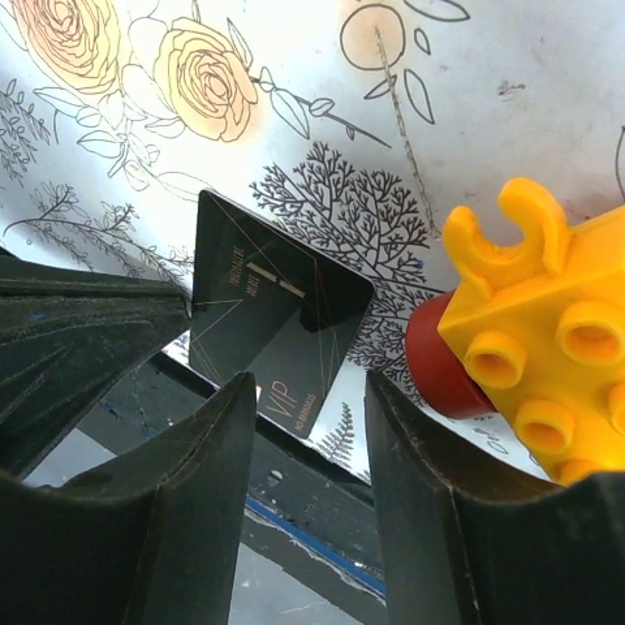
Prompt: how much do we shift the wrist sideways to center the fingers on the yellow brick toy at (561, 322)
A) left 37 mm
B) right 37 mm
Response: B

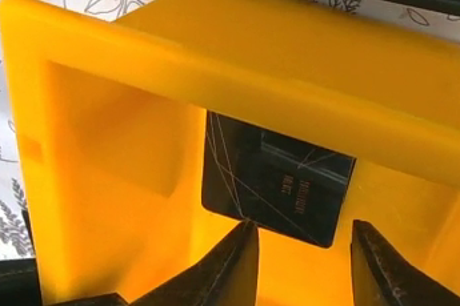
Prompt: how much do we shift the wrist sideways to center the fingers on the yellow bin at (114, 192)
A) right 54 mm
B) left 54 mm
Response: B

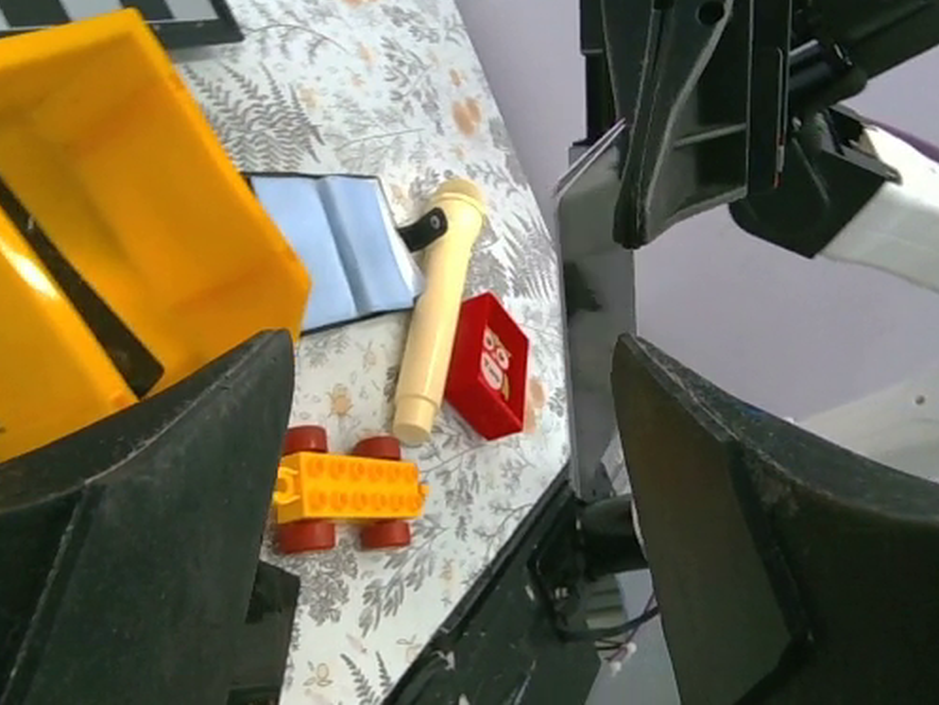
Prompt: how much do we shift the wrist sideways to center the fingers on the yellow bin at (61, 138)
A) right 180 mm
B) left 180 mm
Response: B

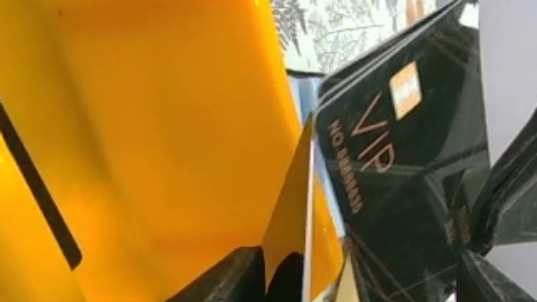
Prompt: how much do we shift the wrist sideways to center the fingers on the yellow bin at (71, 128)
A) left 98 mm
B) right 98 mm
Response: A

